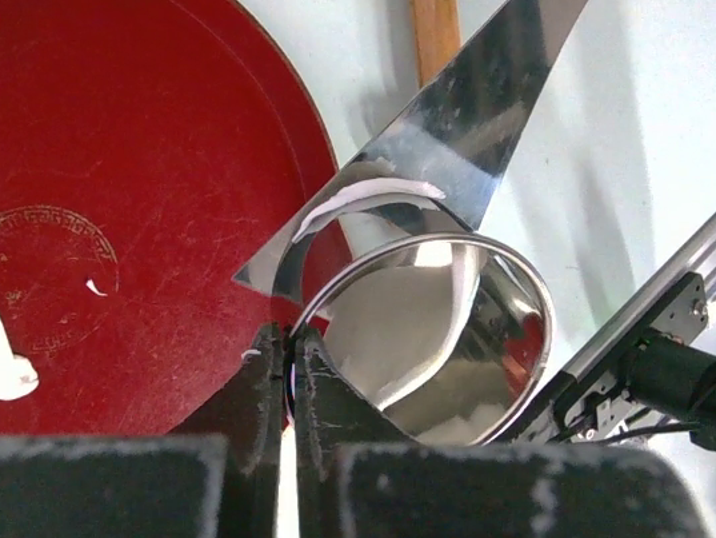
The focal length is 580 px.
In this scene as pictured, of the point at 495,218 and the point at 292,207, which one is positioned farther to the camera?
the point at 495,218

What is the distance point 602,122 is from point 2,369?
0.422 meters

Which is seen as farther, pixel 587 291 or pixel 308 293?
pixel 587 291

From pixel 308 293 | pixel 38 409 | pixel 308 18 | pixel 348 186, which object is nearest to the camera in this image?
pixel 308 293

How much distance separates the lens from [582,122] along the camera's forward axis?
1.408 ft

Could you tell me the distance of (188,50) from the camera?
0.259 meters

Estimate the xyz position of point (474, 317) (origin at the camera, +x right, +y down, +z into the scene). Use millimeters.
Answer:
(30, 13, 157)

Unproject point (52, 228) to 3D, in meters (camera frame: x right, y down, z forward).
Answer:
(-0.138, -0.018, 0.246)

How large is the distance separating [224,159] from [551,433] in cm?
37.2

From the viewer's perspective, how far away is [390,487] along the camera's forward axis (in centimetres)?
3.3

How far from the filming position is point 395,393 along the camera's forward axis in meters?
0.154

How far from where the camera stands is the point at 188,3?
248mm

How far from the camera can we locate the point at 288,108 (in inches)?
11.20

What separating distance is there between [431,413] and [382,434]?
79mm

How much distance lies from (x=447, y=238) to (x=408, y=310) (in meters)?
0.024

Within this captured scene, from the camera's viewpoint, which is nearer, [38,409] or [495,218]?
[38,409]

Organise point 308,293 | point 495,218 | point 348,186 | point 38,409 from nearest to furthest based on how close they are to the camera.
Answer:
1. point 308,293
2. point 348,186
3. point 38,409
4. point 495,218

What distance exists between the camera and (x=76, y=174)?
0.246 m

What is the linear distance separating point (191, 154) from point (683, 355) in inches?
17.41

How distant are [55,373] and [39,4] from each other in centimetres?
16.5

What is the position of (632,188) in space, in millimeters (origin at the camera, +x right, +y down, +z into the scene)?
(220, -65, 485)

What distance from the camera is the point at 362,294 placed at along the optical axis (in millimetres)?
143

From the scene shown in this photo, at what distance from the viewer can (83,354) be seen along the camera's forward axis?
268 millimetres
